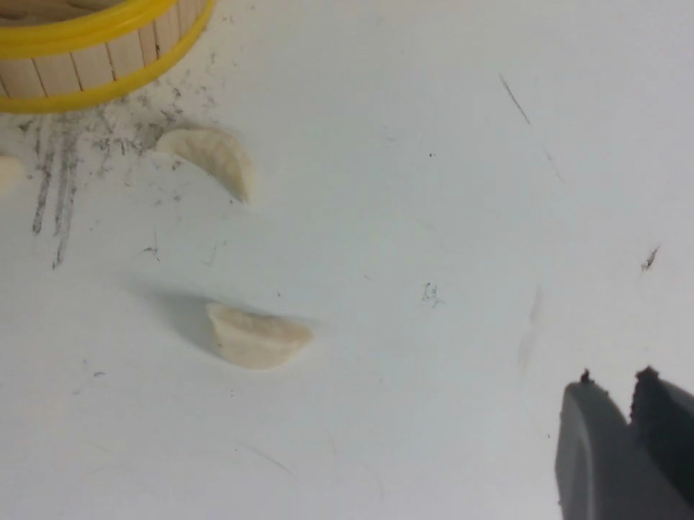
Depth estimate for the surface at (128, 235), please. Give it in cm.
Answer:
37 cm
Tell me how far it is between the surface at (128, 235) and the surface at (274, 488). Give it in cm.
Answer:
16 cm
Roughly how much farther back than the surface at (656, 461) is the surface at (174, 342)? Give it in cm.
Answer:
26 cm
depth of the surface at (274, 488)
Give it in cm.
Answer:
34 cm
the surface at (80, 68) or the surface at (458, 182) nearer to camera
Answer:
the surface at (80, 68)
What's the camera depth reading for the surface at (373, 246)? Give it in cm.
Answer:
39 cm
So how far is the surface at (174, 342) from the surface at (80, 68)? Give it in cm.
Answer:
15 cm
